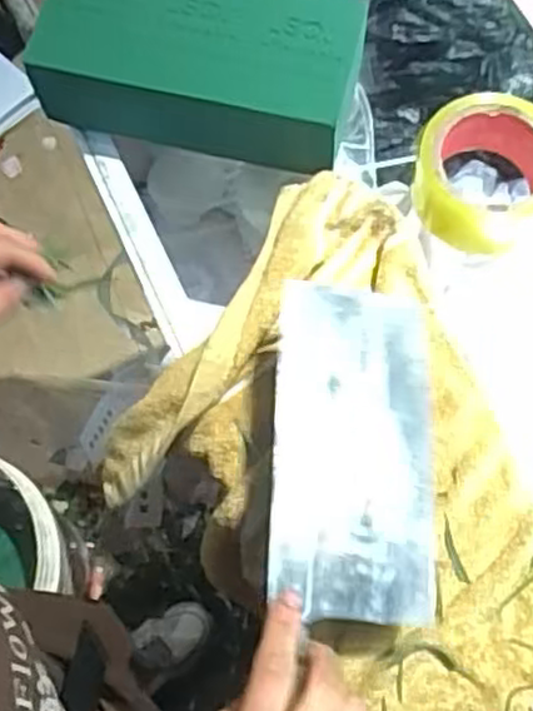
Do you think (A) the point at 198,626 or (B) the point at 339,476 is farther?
(A) the point at 198,626

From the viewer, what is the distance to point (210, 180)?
756 mm

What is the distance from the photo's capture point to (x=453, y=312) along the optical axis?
625 mm

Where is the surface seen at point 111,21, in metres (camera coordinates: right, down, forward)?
(-0.111, -0.239, 0.603)

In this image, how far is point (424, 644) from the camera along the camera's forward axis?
0.510 m

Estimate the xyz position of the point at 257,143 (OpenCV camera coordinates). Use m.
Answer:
(-0.007, -0.154, 0.608)

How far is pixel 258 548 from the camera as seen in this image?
0.541 metres

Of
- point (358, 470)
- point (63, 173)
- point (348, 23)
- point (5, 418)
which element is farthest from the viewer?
point (63, 173)

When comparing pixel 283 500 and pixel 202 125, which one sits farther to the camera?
pixel 202 125

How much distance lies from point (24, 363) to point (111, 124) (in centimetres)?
83.3

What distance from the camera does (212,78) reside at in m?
0.584

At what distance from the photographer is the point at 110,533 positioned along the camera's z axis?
1294mm

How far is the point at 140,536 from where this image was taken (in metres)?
1.279

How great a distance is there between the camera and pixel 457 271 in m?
0.628

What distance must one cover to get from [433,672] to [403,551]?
8.7 centimetres

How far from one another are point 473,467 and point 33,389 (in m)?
0.978

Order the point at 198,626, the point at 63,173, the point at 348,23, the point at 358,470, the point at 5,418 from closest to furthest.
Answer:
the point at 358,470
the point at 348,23
the point at 198,626
the point at 5,418
the point at 63,173

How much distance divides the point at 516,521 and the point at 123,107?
0.397 m

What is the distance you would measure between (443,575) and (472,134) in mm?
319

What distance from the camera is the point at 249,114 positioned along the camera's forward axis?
0.580m

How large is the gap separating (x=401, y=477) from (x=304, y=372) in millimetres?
90

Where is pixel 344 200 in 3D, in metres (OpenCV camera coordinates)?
(0.056, -0.110, 0.598)

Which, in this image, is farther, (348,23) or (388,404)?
(348,23)
